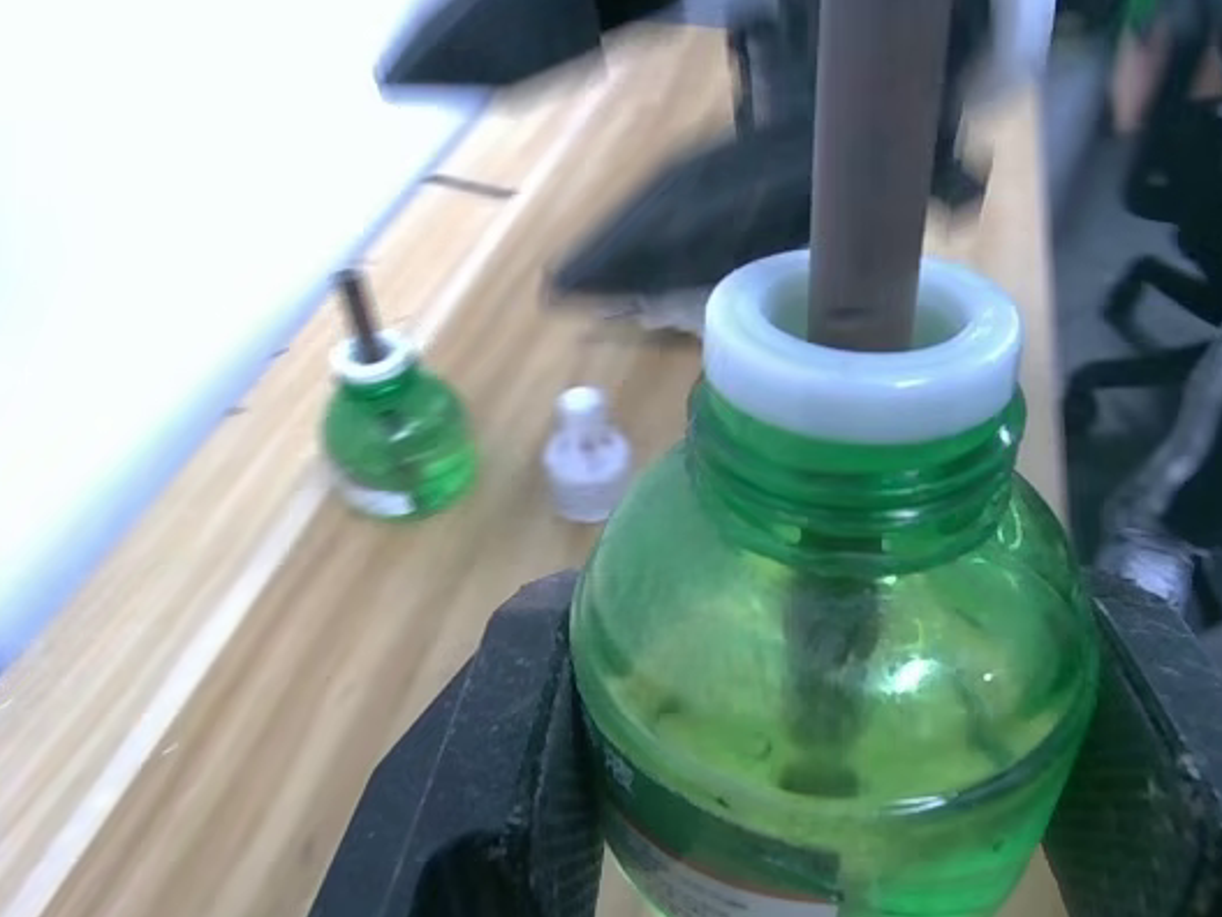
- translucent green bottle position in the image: (827, 712)
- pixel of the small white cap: (586, 448)
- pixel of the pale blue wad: pale blue wad not visible
